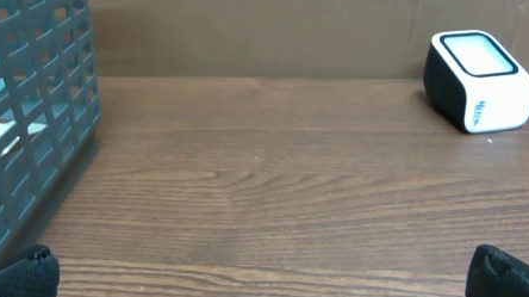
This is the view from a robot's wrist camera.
I need to line up with the scanner. How far sideways?

25.4 centimetres right

